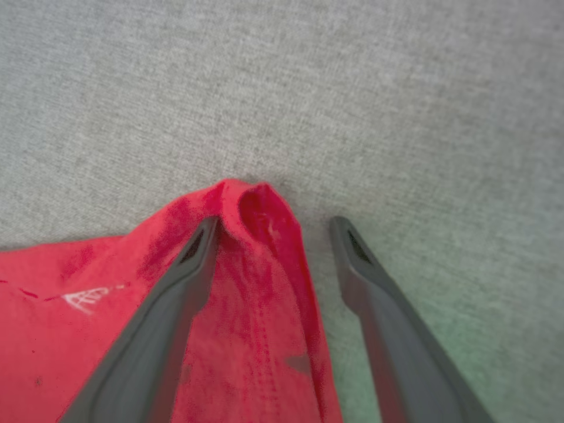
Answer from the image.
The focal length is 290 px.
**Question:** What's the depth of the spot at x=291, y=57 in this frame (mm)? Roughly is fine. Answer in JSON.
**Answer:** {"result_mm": 95}

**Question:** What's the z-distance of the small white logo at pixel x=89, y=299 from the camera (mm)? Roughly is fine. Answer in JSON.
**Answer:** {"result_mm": 106}

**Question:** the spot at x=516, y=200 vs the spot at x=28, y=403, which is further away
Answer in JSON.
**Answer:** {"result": "spot at x=28, y=403"}

